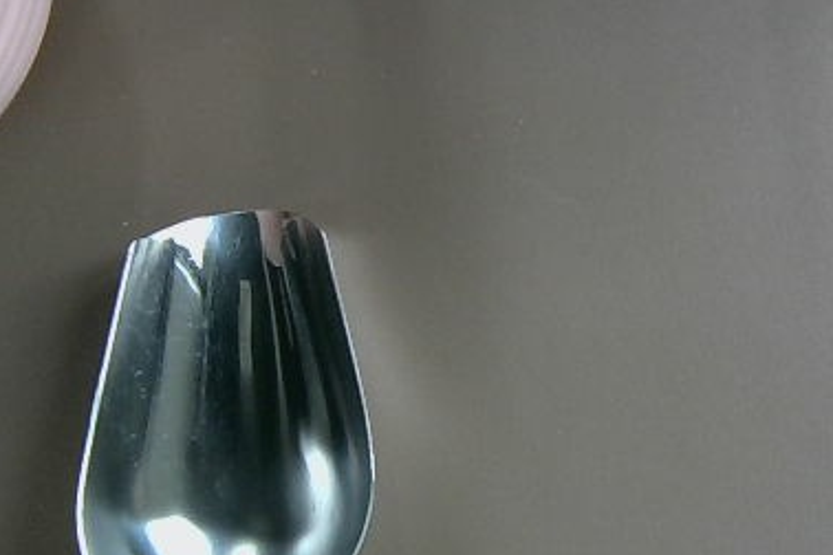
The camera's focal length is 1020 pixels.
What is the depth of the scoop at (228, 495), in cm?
33.8
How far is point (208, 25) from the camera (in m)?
0.379
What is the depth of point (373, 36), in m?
0.377
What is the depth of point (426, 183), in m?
0.373
